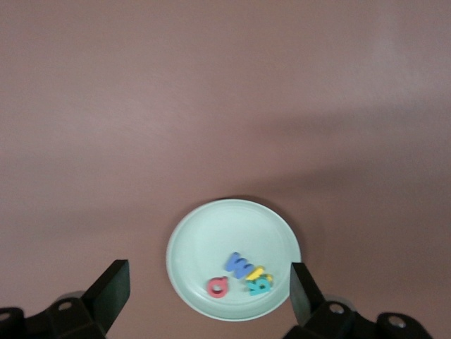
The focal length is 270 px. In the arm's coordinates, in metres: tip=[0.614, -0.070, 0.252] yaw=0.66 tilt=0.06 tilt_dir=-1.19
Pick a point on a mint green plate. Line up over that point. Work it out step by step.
Mint green plate: at (223, 227)
Spot straight below the gripper: (223, 188)
Gap right in the picture ≈ -0.002 m
Gap up in the picture ≈ -0.062 m
Picture right, in the arm's axes = (cos(yaw), sin(yaw)) = (cos(0.66), sin(0.66)) = (0.790, 0.613)
Picture up, in the arm's axes = (-sin(yaw), cos(yaw)) = (-0.613, 0.790)
Move = gap right · picture right + gap up · picture up = -0.002 · (0.790, 0.613) + (-0.062) · (-0.613, 0.790) = (0.036, -0.050) m
Goal = tip + move = (0.614, -0.070) + (0.036, -0.050) = (0.650, -0.120) m
Distance to move = √(0.036² + (-0.050)²) = 0.062 m
Lined up before moving (within 0.02 m)? 0.062 ≥ 0.02, so no
